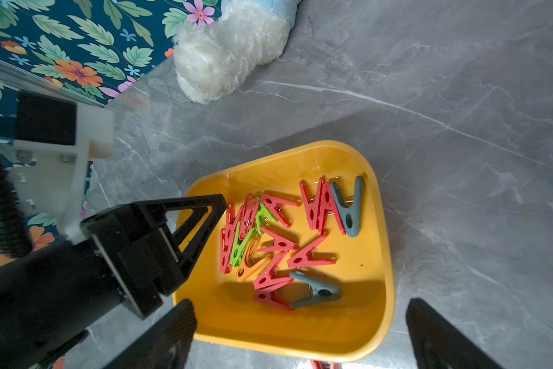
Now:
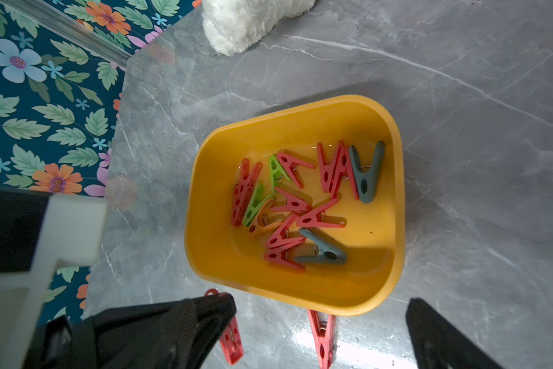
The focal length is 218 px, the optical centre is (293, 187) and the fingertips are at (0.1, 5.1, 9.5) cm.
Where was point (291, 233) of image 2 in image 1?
[280, 272]
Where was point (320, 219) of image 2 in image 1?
[311, 258]
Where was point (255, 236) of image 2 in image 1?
[244, 279]
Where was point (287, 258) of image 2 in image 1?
[277, 298]
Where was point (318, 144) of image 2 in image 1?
[301, 182]
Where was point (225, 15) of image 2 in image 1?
[199, 76]
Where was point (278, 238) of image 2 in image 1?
[267, 278]
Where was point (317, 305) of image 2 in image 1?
[319, 353]
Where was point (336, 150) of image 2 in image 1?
[318, 187]
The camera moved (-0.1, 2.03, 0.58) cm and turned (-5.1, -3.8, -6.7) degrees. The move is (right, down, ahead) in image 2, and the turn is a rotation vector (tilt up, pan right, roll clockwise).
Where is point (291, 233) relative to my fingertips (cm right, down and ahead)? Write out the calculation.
Same point in image 1: (280, 272)
Lens distortion: small, but non-square pixels can throw off triangulation
Estimated depth ≈ 25.6 cm
Right of the camera ≈ -0.2 cm
Down from the camera ≈ 5.0 cm
From the fingertips = (right, down, depth) - fingertips = (-0.2, 5.0, 25.6) - (0.1, 5.1, 9.5) = (-0.3, -0.1, 16.1) cm
Would closing now pinch that exact spot? no
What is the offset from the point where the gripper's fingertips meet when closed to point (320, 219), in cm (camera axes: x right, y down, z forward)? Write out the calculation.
Same point in image 1: (311, 258)
Lens distortion: small, but non-square pixels can throw off triangulation
Estimated depth ≈ 24.1 cm
Right of the camera ≈ 3.0 cm
Down from the camera ≈ 3.3 cm
From the fingertips = (right, down, depth) - fingertips = (3.0, 3.3, 24.1) - (0.1, 5.1, 9.5) = (2.9, -1.8, 14.6) cm
Would closing now pinch that exact spot? no
